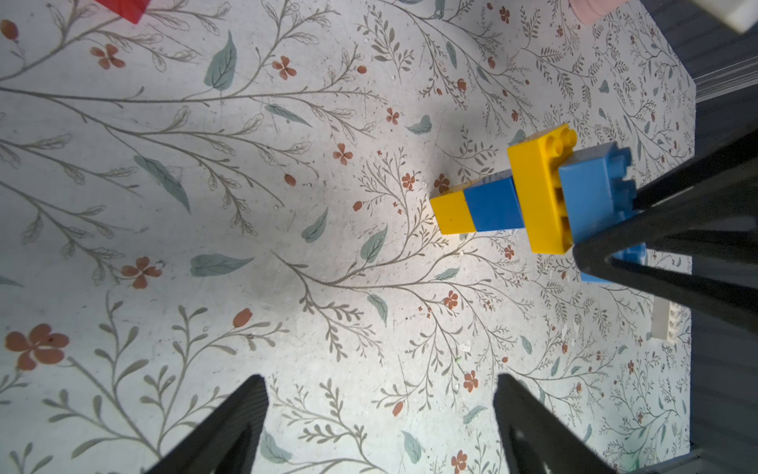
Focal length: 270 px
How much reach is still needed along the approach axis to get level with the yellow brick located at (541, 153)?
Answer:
2.6 inches.
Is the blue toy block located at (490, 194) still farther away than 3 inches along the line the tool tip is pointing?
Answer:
Yes.
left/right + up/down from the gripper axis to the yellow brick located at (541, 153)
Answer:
Right: 3.0 inches / up: 2.5 inches.
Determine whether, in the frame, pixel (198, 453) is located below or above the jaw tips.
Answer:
Below.
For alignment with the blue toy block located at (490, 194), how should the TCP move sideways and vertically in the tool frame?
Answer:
Right: 2.8 inches / up: 1.4 inches.
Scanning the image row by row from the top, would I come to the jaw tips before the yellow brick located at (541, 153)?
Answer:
No.
